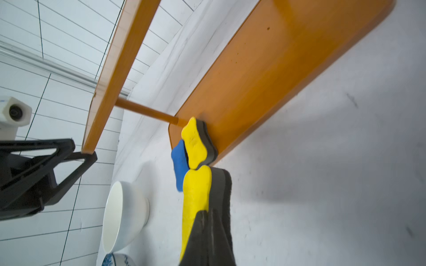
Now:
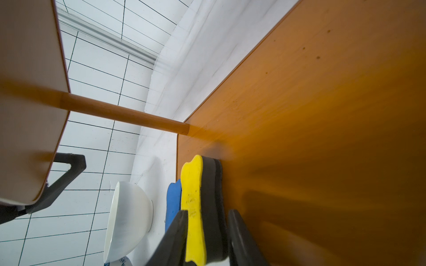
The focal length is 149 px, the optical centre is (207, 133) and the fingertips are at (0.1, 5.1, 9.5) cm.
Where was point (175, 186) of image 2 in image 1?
[177, 147]
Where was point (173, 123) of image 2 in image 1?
[168, 116]
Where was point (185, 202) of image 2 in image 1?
[189, 144]
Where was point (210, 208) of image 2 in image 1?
[204, 138]
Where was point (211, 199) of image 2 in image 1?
[203, 135]
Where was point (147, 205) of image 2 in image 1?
[144, 201]
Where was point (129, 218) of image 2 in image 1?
[131, 210]
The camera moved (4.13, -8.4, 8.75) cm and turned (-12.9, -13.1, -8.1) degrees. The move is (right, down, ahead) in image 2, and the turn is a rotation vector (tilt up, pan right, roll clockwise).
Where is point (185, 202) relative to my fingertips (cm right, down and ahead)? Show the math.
Match in image 1: (189, 144)
Lens distortion: small
With the camera's turn undone = (189, 144) rotated by (12.9, 13.1, 8.1) degrees = (224, 110)
Parallax in y = 110 - 202 = -92 px
Pixels from centre = 110 - 133 = -23 px
Depth = (focal length * move down - pixels from centre * move ahead) / parallax = (149 * (-8.4) - (-23) * 8.75) / (-92) = (-1251.6 - (-201.25)) / (-92) = -1050.35 / (-92) = 11.4 cm
Right of the camera ~ -1.7 cm
Down from the camera ~ 4.9 cm
From the fingertips = (right, down, depth) - fingertips = (-1.7, 4.9, 11.4) - (0.1, 5.1, 9.5) = (-1.8, -0.2, 1.9) cm
If I closed now, would that point be between the fingertips? no
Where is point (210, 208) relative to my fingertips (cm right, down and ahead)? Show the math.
Match in image 1: (204, 138)
Lens distortion: small
With the camera's turn undone = (204, 138) rotated by (12.9, 13.1, 8.1) degrees = (241, 106)
Parallax in y = 106 - 208 = -102 px
Pixels from centre = 106 - 133 = -27 px
Depth = (focal length * move down - pixels from centre * move ahead) / parallax = (149 * (-8.4) - (-27) * 8.75) / (-102) = (-1251.6 - (-236.25)) / (-102) = -1015.35 / (-102) = 10.0 cm
Right of the camera ~ 0.2 cm
Down from the camera ~ 4.7 cm
From the fingertips = (right, down, depth) - fingertips = (0.2, 4.7, 10.0) - (0.1, 5.1, 9.5) = (0.1, -0.4, 0.5) cm
If I closed now, would that point be between the fingertips? maybe
